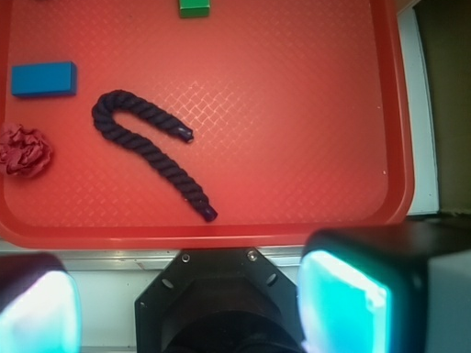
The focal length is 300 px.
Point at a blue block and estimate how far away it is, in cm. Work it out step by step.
Location: (44, 79)
Edge pixels: (11, 81), (76, 78)
Span in pixels = sqrt((76 - 11)**2 + (81 - 78)**2) = 65 px
Actual span ~ 6.2 cm
Depth = focal length * actual span / span in pixels = 300 * 6.2 / 65 = 28.6 cm
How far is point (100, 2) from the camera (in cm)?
29.4
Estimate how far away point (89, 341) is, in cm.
27.7
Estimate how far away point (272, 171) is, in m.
0.283
